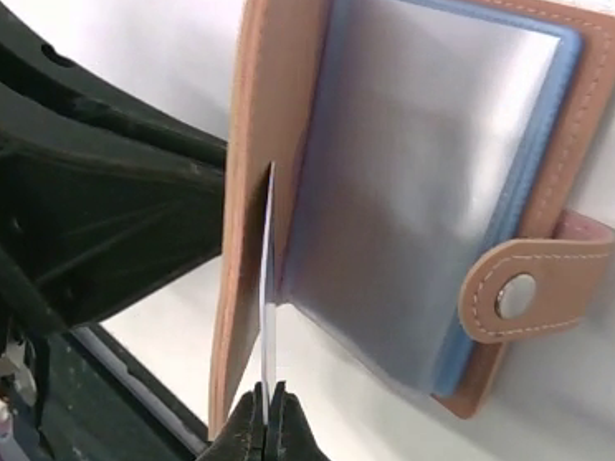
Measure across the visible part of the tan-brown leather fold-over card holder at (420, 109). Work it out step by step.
Real span: about 7.3 cm
Edges: (226, 179), (565, 210)
Apparent span = sqrt((565 - 226)^2 + (210 - 179)^2) = 340 px
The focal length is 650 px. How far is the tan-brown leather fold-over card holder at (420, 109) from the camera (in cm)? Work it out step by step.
Distance from the camera = focal length * real span / apparent span = 650 * 7.3 / 340 = 14.0 cm
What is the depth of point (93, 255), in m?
0.188
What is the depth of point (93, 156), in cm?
16.1
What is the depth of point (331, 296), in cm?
19.0
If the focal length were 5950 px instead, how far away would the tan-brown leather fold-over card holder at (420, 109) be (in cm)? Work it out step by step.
Distance from the camera = focal length * real span / apparent span = 5950 * 7.3 / 340 = 127.8 cm
